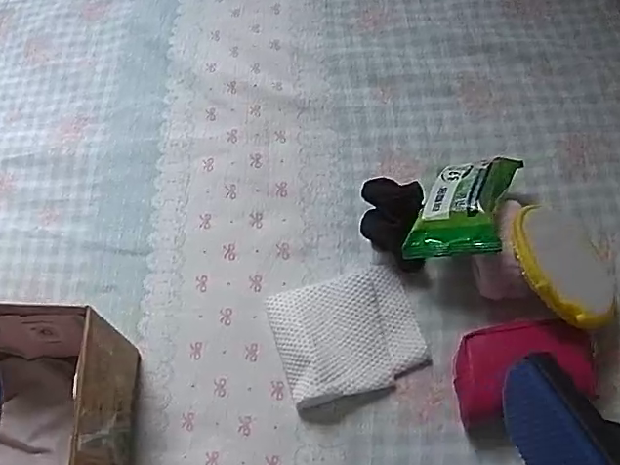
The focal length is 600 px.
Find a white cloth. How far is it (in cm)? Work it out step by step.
Location: (350, 341)
Edges: (280, 360), (415, 315)
Apparent span = √((415 − 280)² + (360 − 315)²) = 142 px
True span ≈ 11.3 cm
Distance from the camera = focal length × true span ÷ apparent span = 600 × 11.3 ÷ 142 = 47.7 cm
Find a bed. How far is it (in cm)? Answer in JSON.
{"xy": [52, 155], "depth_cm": 64.4}
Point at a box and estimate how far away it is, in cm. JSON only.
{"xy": [105, 419], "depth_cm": 41.6}
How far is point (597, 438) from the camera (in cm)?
8.0
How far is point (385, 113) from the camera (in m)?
0.567
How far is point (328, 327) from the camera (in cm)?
46.3
